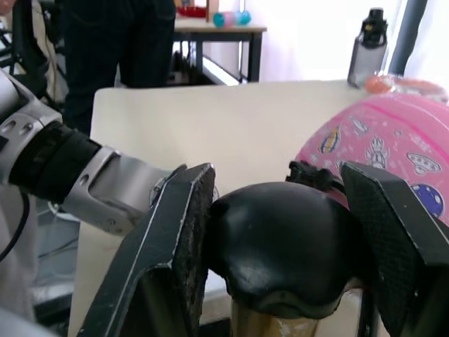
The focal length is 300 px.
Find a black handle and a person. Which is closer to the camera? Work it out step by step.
Black handle: at (282, 240), depth ~ 7.1 cm
Person: at (117, 23), depth ~ 101.8 cm
Compare the depths: 7.1 < 101.8
Closer: black handle
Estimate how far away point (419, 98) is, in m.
0.22
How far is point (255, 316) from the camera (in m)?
0.07
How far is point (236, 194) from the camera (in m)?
0.09
